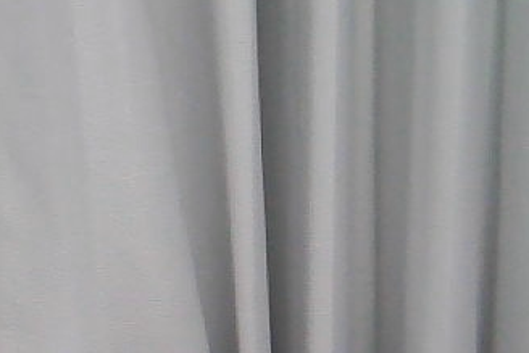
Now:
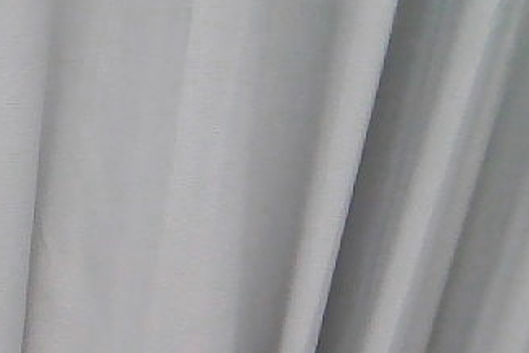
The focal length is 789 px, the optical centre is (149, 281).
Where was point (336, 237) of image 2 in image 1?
[249, 77]
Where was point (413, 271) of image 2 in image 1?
[332, 97]
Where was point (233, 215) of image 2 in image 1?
[144, 76]
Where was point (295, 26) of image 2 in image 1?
out of view
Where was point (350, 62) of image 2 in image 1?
out of view
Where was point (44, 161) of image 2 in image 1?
out of view
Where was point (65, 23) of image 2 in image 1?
out of view
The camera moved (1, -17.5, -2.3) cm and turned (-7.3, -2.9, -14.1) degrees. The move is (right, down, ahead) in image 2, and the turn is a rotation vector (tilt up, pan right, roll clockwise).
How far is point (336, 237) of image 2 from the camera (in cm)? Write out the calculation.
Match in image 1: (249, 77)
Lens distortion: small
Corrected for the turn = (249, 77) rotated by (7.3, 2.9, 14.1) degrees = (356, 2)
Disparity in y = 2 − 237 = -235 px
Pixels from centre = 2 − 281 = -279 px
Depth = (focal length × move down − pixels from centre × move ahead) / disparity = (789 × (-17.5) − (-279) × (-2.3)) / (-235) = (-13807.5 − 641.7) / (-235) = -14449.2 / (-235) = 61.5 cm
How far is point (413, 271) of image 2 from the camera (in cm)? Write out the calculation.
Match in image 1: (332, 97)
Lens distortion: small
Corrected for the turn = (332, 97) rotated by (7.3, 2.9, 14.1) degrees = (436, 43)
Disparity in y = 43 − 271 = -228 px
Pixels from centre = 43 − 281 = -238 px
Depth = (focal length × move down − pixels from centre × move ahead) / disparity = (789 × (-17.5) − (-238) × (-2.3)) / (-228) = (-13807.5 − 547.4) / (-228) = -14354.9 / (-228) = 63.0 cm
